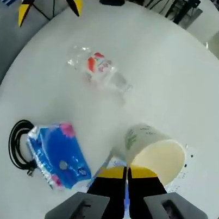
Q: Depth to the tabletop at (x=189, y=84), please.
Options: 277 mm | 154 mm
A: 277 mm
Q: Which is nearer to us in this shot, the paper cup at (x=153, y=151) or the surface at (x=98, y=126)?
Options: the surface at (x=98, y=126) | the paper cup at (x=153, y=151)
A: the paper cup at (x=153, y=151)
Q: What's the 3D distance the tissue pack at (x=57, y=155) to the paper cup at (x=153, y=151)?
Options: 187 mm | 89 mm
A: 187 mm
